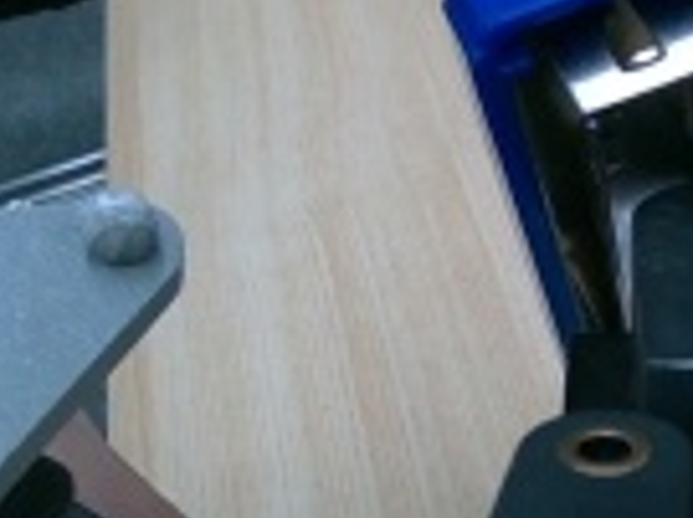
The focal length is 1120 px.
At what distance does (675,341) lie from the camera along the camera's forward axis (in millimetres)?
80

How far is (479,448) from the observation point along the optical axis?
0.726 ft

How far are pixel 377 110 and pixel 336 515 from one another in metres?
0.123

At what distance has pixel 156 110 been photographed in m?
0.339

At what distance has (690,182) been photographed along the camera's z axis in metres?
0.109

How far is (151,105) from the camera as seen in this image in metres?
0.343

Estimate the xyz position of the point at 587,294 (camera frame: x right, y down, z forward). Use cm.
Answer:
(2.9, 0.4, 13.3)

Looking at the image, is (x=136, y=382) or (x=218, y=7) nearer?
(x=136, y=382)

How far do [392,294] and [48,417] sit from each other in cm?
19.1

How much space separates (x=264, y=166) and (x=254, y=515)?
0.348 ft

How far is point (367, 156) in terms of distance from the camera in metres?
0.295

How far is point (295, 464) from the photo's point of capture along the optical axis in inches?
9.25

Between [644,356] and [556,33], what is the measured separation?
3.6 cm

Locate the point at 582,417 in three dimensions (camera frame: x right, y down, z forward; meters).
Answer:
(0.016, 0.011, 0.074)

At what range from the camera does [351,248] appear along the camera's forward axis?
0.274 meters

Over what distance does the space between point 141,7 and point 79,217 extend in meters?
0.322

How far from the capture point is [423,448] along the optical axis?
0.226m

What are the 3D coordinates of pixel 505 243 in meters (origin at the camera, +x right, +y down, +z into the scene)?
(0.037, -0.003, 0.257)

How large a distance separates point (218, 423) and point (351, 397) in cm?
2.9
